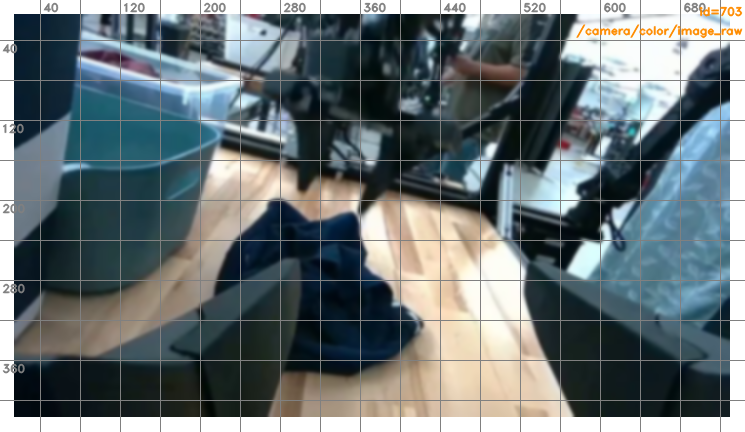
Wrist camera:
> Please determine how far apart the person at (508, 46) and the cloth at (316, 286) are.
242.4 centimetres
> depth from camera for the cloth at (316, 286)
36.3 centimetres
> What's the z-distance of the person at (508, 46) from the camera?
233.8 centimetres
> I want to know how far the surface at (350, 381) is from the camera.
33.3 centimetres
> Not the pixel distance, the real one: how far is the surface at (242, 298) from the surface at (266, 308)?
0.5 centimetres
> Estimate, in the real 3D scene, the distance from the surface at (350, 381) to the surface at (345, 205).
40.0 centimetres
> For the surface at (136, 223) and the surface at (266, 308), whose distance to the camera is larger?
the surface at (136, 223)
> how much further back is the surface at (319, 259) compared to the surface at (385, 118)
6.1 centimetres
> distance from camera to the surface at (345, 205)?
69.8 centimetres
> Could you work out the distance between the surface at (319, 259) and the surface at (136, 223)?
16.0 centimetres
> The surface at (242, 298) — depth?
8.0 centimetres
